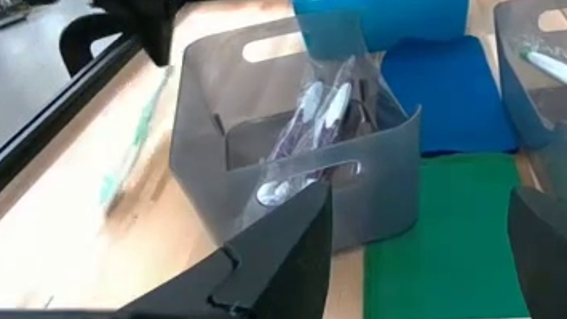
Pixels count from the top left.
please estimate depth for the spot at column 184, row 219
Roughly is fine. Don't use digits. -> thirty-eight centimetres
Estimate the distance between the camera and the toothbrush at column 141, row 133. Roughly is fine. Don't use digits. -> forty-nine centimetres
For this image, determine the depth of the spot at column 55, row 196. Roughly is fine. Don't use digits. -> forty-four centimetres
Give me the range from the camera to the spot at column 139, row 279. Roughly is fine. Don't use digits. -> thirty-four centimetres
